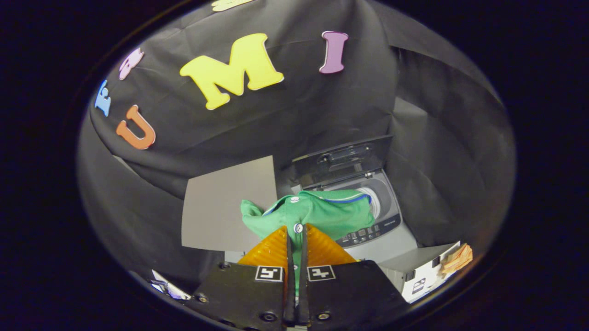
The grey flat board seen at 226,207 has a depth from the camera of thirty-eight centimetres.
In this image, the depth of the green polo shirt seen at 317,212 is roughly fourteen centimetres.
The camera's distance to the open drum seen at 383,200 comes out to fifty-six centimetres.
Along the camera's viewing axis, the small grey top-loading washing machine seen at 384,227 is forty-six centimetres out.
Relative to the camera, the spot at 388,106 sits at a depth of seventy centimetres.
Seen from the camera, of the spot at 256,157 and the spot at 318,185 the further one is the spot at 256,157.
